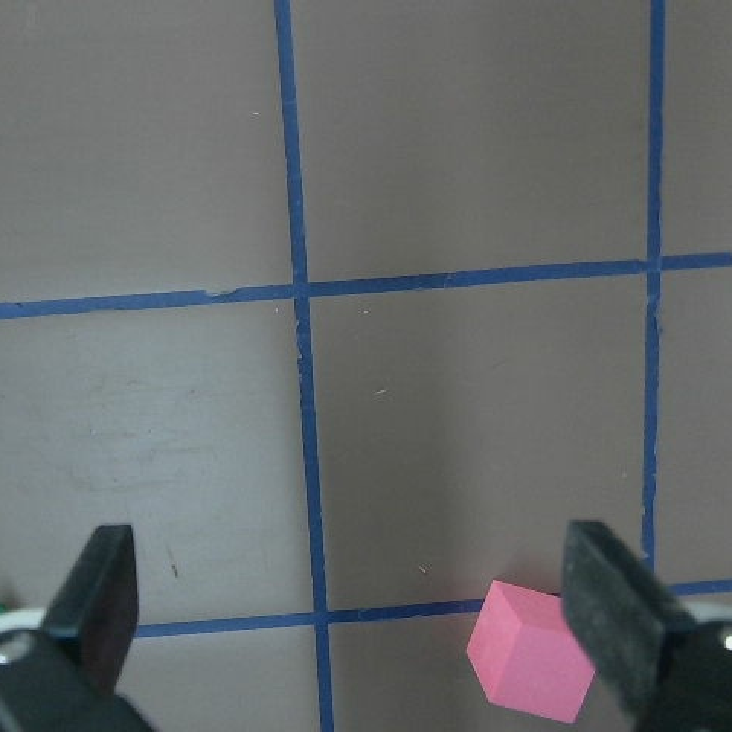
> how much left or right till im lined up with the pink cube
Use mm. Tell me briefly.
That's 134mm to the right.
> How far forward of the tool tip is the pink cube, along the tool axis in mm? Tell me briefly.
262mm or so.
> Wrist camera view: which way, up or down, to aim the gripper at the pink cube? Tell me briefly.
Needs to go down.
